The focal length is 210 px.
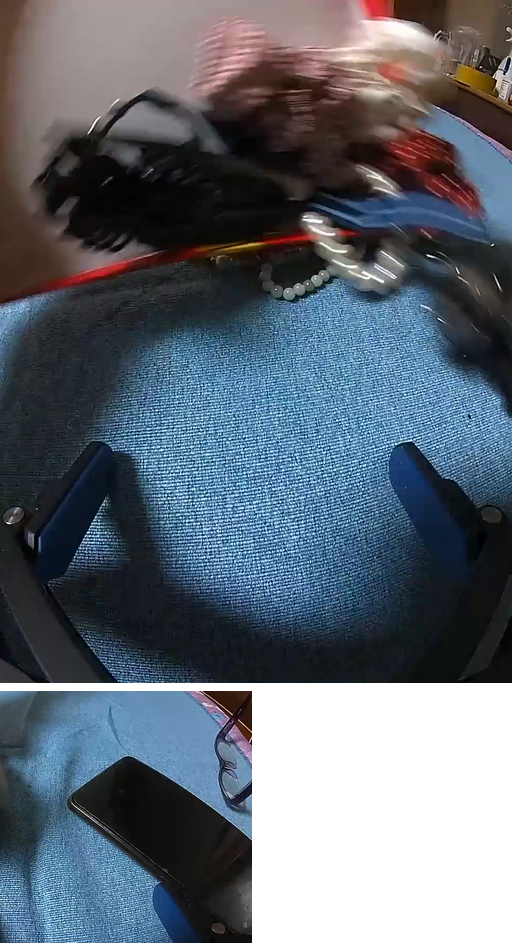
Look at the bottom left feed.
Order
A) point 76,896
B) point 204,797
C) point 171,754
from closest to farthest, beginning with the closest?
point 76,896 → point 204,797 → point 171,754

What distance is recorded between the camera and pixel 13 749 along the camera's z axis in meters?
0.166

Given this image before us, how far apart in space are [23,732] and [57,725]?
1.50 inches

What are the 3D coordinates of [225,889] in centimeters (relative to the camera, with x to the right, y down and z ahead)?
(7.1, 4.6, 12.4)

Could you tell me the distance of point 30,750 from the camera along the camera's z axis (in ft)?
0.557

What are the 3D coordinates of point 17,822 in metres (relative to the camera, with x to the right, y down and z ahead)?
(-0.072, 0.004, 0.126)

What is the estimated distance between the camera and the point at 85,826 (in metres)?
0.137

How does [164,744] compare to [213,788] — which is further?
[164,744]

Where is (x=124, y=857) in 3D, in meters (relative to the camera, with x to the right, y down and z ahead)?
(0.000, 0.026, 0.130)

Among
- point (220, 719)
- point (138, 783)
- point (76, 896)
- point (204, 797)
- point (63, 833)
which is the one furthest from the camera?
point (220, 719)

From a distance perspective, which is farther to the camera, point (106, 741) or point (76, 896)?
point (106, 741)

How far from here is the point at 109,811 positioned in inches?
5.49

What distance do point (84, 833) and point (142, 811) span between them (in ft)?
0.141

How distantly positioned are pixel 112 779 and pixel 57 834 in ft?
0.197

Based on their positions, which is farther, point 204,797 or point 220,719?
point 220,719

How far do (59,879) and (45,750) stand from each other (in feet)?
0.397

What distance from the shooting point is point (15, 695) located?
0.240 meters

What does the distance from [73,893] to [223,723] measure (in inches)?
12.90

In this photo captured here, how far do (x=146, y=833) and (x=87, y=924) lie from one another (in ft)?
0.219

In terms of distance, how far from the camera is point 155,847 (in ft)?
0.430

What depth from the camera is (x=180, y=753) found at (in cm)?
21.3

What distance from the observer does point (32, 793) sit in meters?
0.143

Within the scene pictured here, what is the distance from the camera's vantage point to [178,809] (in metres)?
0.154
